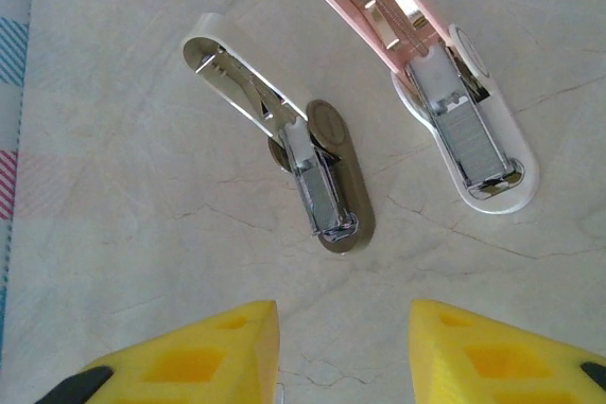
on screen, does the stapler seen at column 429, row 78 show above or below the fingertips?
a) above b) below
a)
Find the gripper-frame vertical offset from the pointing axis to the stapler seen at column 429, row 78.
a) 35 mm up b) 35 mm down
a)
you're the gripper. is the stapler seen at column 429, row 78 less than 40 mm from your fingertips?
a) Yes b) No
b)
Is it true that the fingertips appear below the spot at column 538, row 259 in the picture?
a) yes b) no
a)
